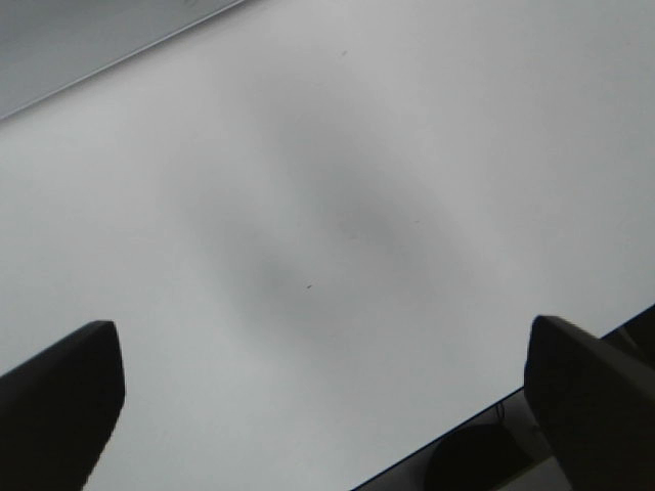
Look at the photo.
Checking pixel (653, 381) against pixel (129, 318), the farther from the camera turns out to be pixel (129, 318).
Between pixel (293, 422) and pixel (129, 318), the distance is 123 mm.
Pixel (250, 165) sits 338 mm from the camera.
